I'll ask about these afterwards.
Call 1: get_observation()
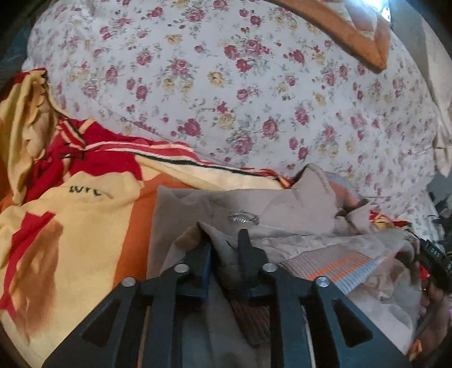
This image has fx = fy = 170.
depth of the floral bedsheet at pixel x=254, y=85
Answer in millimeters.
214 millimeters

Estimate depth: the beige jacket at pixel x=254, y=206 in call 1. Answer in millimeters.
179 millimeters

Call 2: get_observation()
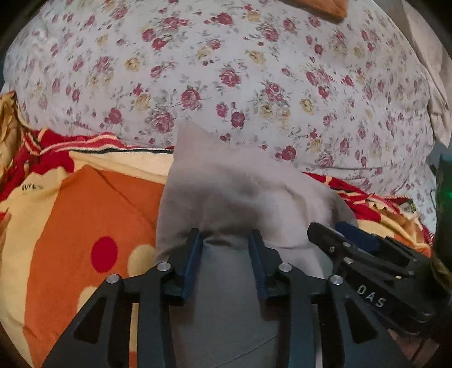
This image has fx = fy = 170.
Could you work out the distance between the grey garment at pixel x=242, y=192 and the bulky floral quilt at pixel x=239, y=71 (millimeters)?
171 millimeters

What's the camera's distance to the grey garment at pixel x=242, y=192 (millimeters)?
138 millimeters

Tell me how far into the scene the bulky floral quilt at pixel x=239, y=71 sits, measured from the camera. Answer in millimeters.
194 millimeters

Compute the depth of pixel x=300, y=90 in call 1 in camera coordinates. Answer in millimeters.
225 millimeters

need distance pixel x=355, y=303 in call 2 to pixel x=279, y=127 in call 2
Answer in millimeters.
225 millimeters

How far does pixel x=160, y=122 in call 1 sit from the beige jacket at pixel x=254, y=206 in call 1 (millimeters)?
172 millimeters

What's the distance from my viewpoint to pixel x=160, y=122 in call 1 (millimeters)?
221 millimeters

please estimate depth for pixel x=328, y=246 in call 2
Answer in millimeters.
121 millimeters

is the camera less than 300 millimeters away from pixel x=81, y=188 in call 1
yes

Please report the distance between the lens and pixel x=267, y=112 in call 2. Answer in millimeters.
217 millimeters

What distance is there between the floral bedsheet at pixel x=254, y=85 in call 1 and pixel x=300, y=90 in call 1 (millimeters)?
76 millimeters

